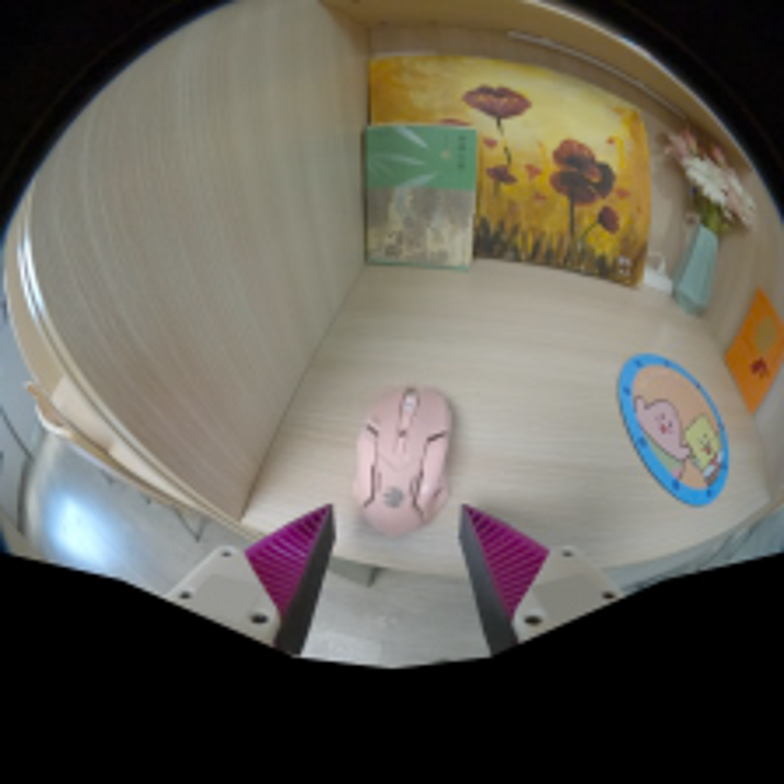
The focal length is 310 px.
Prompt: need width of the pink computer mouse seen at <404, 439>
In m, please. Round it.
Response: Edge to edge, the pink computer mouse seen at <404, 439> spans 0.06m.

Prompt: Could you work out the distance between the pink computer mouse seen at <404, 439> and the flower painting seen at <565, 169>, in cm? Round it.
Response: The estimated distance from the flower painting seen at <565, 169> to the pink computer mouse seen at <404, 439> is 48cm.

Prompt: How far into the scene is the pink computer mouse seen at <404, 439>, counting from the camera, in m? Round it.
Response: Relative to the camera, the pink computer mouse seen at <404, 439> sits at a depth of 0.21m.

